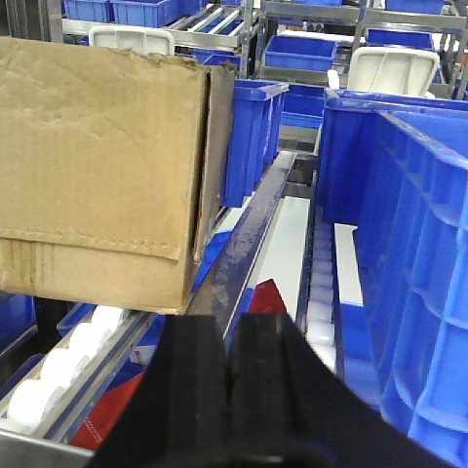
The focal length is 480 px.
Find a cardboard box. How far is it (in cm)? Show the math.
Position in the image: (68, 163)
Endpoints: (47, 296), (76, 46)
Span in the image = sqrt((76 - 47)^2 + (296 - 46)^2) = 252 px
Actual span: about 19.5 cm
Distance from the camera = focal length * actual span / span in the image = 480 * 19.5 / 252 = 37.1 cm
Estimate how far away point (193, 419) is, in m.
0.076
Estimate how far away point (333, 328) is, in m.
0.418
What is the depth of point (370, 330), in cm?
40.2
